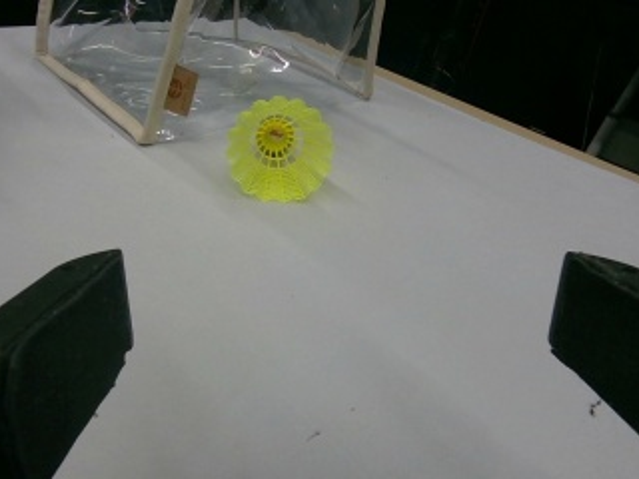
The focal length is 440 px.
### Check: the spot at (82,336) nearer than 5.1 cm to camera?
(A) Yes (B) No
(B)

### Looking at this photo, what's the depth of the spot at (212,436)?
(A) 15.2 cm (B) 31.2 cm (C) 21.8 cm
(A)

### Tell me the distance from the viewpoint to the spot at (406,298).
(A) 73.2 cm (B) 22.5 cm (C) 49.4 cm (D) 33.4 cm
(B)

